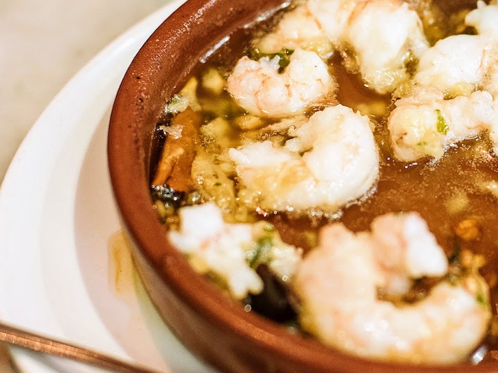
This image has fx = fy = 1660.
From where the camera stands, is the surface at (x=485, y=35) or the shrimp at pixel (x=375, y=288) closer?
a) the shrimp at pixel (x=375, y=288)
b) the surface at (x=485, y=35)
a) the shrimp at pixel (x=375, y=288)

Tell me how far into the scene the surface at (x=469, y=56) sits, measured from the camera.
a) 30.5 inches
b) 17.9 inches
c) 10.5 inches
b) 17.9 inches

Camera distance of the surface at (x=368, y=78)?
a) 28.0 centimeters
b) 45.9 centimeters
b) 45.9 centimeters

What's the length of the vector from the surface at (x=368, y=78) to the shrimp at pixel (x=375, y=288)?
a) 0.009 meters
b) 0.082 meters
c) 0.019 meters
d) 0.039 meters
b) 0.082 meters

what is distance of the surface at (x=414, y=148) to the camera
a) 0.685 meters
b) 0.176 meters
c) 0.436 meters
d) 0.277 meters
c) 0.436 meters

